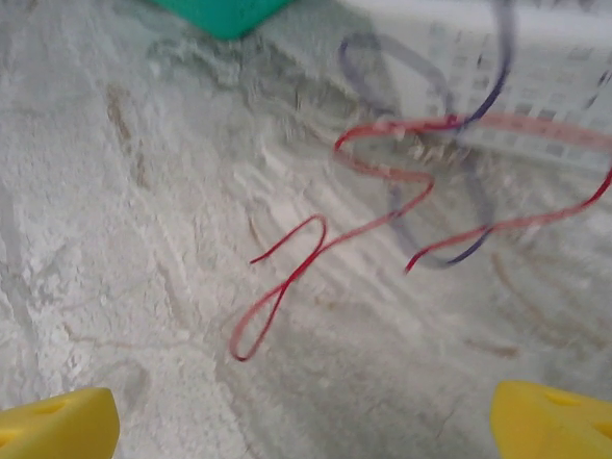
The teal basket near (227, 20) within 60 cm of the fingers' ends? yes
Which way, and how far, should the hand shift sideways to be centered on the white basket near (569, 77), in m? Approximately 0.102 m right.
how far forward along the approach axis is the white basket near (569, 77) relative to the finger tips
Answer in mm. About 97 mm along the axis.
